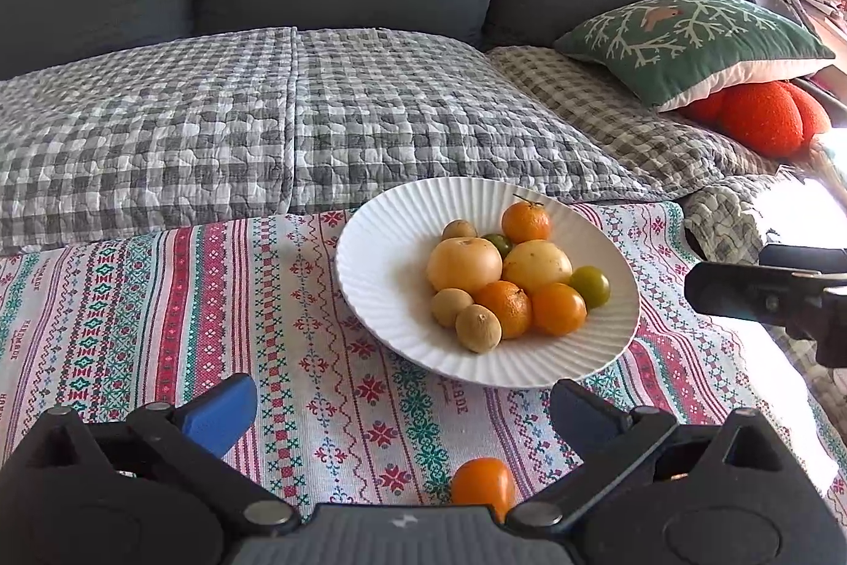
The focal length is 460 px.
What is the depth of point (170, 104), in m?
0.410
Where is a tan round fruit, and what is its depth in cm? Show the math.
Position in the image: (463, 263)
Opposite edges: (427, 265), (502, 265)
Size in pixels = 502 − 427 = 75 px
Physical size ≈ 5.0 cm
Distance = focal length × physical size / size in pixels = 460 × 5.0 / 75 = 30.7 cm
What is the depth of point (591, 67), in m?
0.713
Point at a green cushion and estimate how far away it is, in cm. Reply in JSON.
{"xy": [674, 50], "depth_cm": 47.4}
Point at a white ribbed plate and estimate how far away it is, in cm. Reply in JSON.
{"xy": [388, 241], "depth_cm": 33.4}
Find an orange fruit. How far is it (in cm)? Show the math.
Position in the image: (504, 299)
Opposite edges: (491, 284), (525, 331)
Size in pixels = √((525 − 491)² + (331 − 284)²) = 58 px
Physical size ≈ 3.7 cm
Distance = focal length × physical size / size in pixels = 460 × 3.7 / 58 = 29.3 cm
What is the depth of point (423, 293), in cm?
31.3
